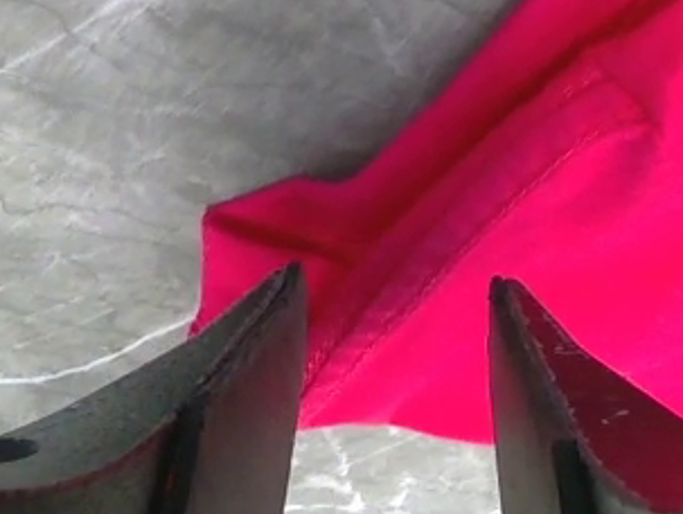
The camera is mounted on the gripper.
Question: Point [526, 436] is how far from the camera?
Answer: ~0.092m

Question: How far back from the lens is point [89, 298]?
Answer: ~0.181m

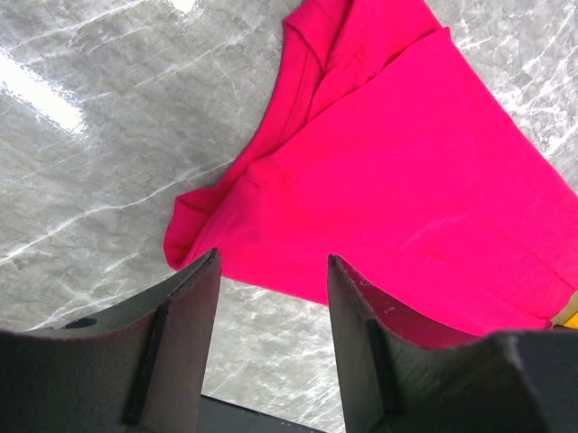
Question: Point [248, 337] is how far from the camera?
Answer: ~0.345m

Question: How far back from the lens is point [293, 56]?
Answer: ~0.233m

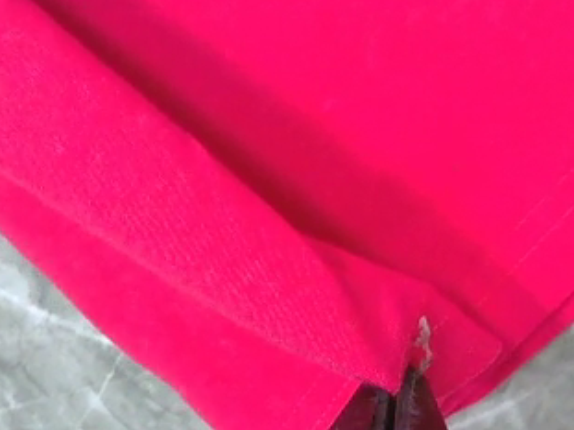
Question: Point [499, 408] is how far from the camera?
Answer: ~0.181m

Question: How far back from the lens is point [469, 229]?
Answer: ~0.173m

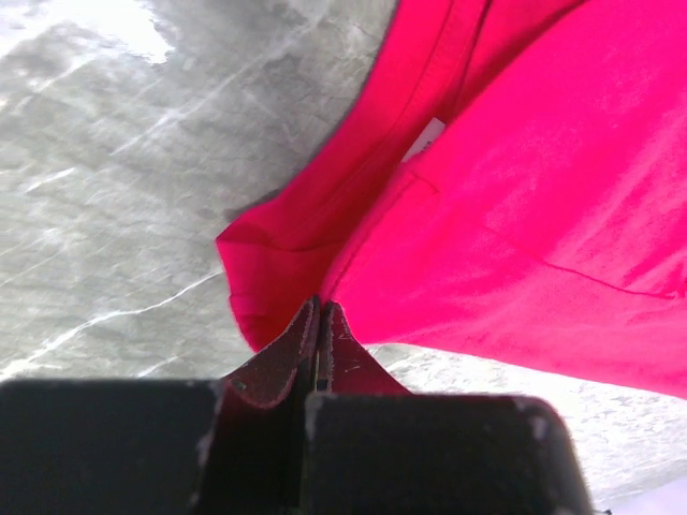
Question: Point [414, 259] is how far from the camera?
Answer: ~0.194m

Question: How far back from the lens is point [508, 42]?
Answer: ~0.142m

